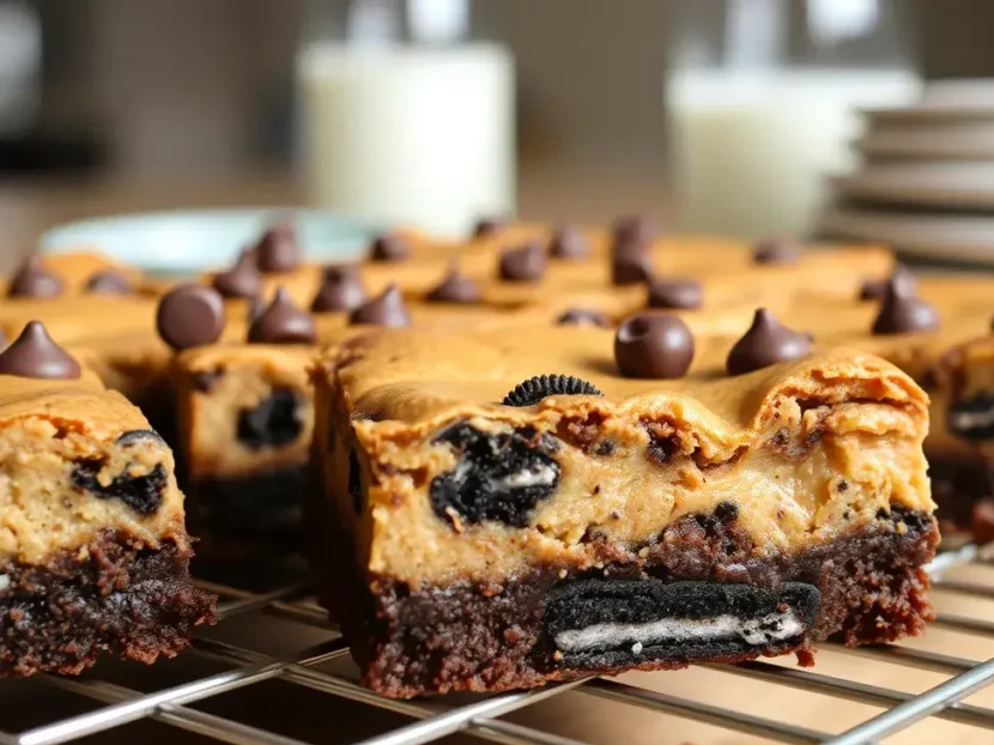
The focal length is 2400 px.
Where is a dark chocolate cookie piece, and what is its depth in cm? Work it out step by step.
Position in the image: (672, 621)
Edge pixels: (545, 623), (814, 613)
Apparent size = sqrt((814 - 545)**2 + (623 - 613)**2) = 269 px
Physical size ~ 4.0 cm
Distance from the camera = focal length * physical size / apparent size = 2400 * 4.0 / 269 = 35.7 cm
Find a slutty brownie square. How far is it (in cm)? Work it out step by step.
Position in the image: (612, 500)
Edge pixels: (308, 509), (926, 495)
Apparent size = sqrt((926 - 308)**2 + (509 - 495)**2) = 618 px
Physical size ~ 9.1 cm
Distance from the camera = focal length * physical size / apparent size = 2400 * 9.1 / 618 = 35.3 cm
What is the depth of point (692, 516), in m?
0.353
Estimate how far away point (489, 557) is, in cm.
34.6
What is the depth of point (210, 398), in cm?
40.2
